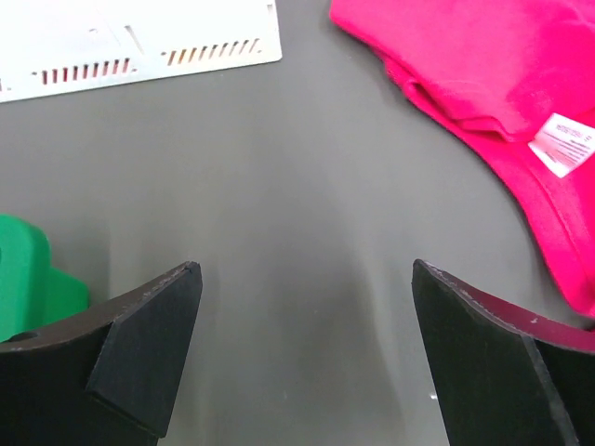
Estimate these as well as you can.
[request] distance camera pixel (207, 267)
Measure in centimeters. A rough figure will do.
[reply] It's roughly 19 centimeters from the lens.
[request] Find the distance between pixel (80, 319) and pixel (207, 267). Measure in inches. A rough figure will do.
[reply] roughly 4 inches
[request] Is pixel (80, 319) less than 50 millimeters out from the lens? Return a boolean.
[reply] False
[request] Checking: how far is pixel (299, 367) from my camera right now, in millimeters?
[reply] The camera is 171 millimeters from pixel (299, 367).
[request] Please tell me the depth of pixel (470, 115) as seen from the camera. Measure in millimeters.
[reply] 196 millimeters from the camera.
